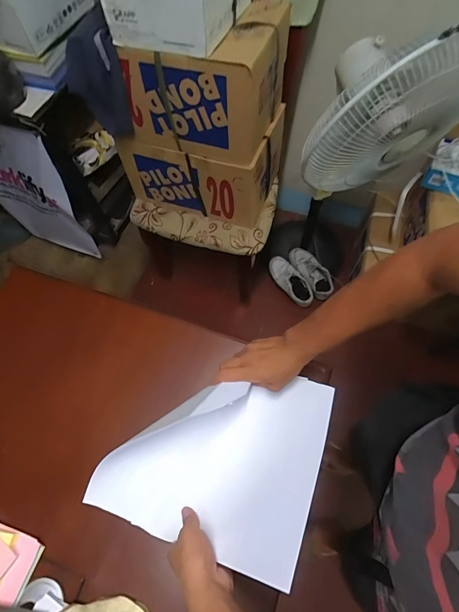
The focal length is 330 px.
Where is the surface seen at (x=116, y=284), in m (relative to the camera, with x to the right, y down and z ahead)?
(-0.537, -0.102, 1.588)

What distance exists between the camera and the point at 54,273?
1573mm

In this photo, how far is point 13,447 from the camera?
1.797 feet

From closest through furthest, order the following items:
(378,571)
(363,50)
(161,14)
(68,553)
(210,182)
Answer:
(378,571), (68,553), (161,14), (363,50), (210,182)

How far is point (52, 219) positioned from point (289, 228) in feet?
3.513

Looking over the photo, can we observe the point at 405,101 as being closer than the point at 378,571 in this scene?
No

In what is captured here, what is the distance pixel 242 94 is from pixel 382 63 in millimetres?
282

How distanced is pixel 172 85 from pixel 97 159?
712 millimetres

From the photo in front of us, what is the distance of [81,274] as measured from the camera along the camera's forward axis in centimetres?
156.8

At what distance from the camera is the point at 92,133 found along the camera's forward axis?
140.1cm

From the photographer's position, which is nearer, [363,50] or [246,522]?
[246,522]

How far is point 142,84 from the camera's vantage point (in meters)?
0.780

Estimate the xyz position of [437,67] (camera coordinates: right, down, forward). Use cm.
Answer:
(37.2, -42.8, 59.7)

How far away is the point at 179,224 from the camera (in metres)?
1.107

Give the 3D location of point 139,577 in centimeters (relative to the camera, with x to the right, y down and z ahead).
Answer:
(-13.1, 39.6, 48.7)

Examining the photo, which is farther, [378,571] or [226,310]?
[226,310]

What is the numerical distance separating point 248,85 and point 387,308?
1.943 feet

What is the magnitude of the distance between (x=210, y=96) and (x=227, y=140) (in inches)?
4.53

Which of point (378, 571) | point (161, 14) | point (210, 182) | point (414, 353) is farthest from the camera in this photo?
point (414, 353)

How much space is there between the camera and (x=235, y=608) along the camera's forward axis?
0.361m

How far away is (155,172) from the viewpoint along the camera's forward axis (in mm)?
1024

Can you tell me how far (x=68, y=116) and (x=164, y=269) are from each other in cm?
70.7

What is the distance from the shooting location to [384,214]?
132.0 centimetres
